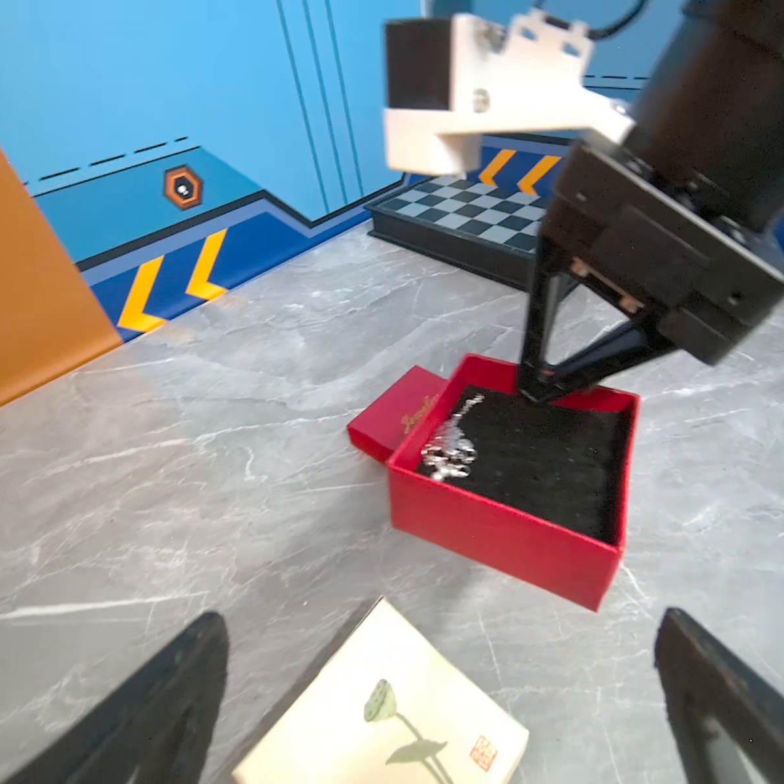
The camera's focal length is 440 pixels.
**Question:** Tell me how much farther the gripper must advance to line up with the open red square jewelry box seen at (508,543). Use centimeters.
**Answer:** 5.2 cm.

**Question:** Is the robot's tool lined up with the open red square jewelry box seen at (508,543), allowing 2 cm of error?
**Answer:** No.

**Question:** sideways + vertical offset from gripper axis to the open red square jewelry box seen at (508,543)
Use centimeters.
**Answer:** 2.3 cm right and 2.9 cm down.

